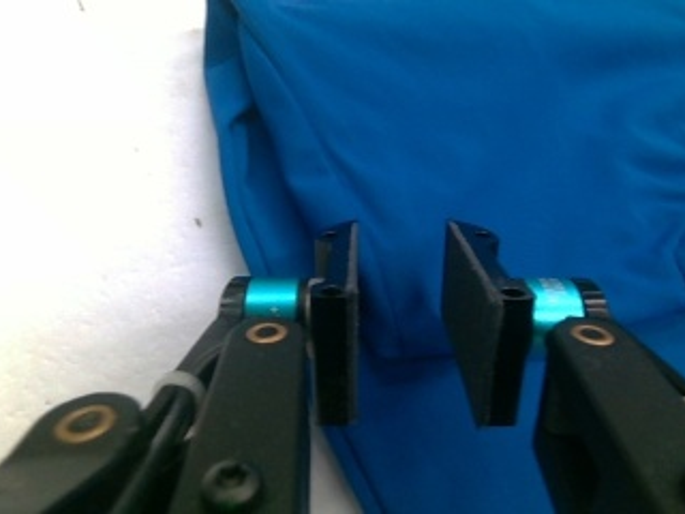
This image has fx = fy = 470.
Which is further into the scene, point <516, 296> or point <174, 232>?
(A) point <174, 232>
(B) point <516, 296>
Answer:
(A) point <174, 232>
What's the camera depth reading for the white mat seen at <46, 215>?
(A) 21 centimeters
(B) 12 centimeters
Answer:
(B) 12 centimeters
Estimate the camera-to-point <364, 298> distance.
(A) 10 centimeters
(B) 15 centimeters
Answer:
(A) 10 centimeters
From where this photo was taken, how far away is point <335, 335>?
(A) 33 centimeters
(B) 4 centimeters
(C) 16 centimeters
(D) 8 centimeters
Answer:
(D) 8 centimeters
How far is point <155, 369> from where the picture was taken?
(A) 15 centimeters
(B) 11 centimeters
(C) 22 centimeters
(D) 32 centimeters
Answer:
(B) 11 centimeters
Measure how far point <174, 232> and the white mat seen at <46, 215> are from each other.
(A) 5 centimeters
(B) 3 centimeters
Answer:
(B) 3 centimeters
